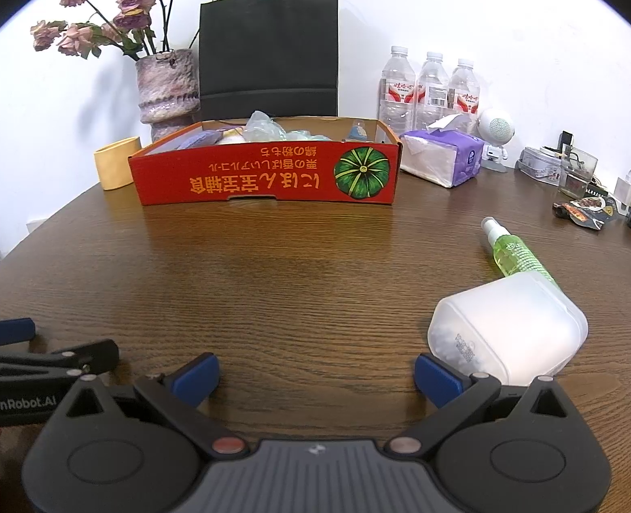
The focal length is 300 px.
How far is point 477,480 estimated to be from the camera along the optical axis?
0.04 meters

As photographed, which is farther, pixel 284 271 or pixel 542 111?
pixel 542 111

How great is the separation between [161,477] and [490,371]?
12.3 cm

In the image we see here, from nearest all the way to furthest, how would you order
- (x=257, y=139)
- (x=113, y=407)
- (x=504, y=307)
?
(x=113, y=407), (x=504, y=307), (x=257, y=139)

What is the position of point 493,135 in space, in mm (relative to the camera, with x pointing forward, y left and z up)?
(494, -354, 252)

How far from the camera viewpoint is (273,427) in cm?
12.0

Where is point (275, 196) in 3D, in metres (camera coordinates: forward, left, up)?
(0.330, 0.045, 0.067)

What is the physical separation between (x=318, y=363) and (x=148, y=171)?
12.16 inches

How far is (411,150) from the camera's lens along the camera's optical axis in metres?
0.40

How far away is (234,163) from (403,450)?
12.28 inches

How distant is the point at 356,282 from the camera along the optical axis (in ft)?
0.69

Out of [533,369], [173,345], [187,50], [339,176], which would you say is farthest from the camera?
[187,50]

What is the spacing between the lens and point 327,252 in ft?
0.79

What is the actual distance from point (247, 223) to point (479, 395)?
25.6 cm

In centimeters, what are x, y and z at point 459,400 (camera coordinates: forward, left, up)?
(6.9, -4.0, -3.9)

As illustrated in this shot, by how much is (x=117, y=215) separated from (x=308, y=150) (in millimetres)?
259

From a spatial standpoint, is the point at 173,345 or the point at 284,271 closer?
the point at 173,345

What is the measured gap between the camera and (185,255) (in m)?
0.24

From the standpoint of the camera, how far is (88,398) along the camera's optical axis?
6.3 centimetres

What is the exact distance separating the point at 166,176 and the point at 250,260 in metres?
0.18

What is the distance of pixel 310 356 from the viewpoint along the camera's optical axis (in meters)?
0.16

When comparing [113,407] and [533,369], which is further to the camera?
[533,369]

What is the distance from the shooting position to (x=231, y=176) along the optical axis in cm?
31.7
